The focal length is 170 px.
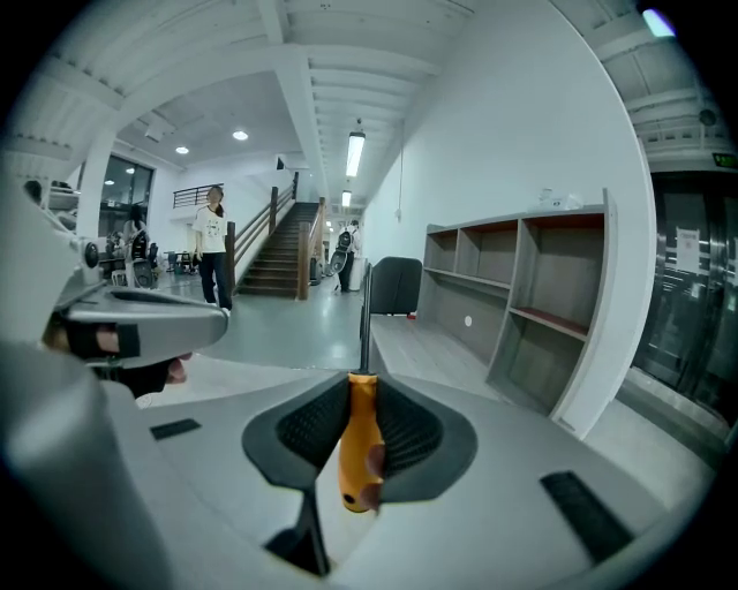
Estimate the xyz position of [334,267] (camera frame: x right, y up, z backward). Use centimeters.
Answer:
(-65.1, 45.0, -337.8)

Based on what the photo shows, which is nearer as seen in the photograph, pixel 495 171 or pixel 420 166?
pixel 495 171

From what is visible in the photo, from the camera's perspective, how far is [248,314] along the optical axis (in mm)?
1995

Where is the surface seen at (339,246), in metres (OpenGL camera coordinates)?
(-0.549, 0.866, -3.283)

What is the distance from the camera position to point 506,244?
1.849 ft

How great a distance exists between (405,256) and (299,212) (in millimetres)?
4495

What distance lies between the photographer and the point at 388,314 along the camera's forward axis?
1227mm

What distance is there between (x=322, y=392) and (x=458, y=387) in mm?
568

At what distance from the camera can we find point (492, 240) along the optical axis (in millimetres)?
633

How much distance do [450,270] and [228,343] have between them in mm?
1858

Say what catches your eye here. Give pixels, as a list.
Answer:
- screwdriver (360, 449)

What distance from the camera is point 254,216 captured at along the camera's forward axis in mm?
3279

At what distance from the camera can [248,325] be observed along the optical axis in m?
1.690

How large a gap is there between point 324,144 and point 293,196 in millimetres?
2894

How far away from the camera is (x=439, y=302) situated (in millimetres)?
1037

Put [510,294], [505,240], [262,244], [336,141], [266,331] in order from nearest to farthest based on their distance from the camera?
[510,294] → [505,240] → [266,331] → [336,141] → [262,244]

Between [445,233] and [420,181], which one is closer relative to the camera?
[445,233]

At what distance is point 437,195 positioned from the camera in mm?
1078
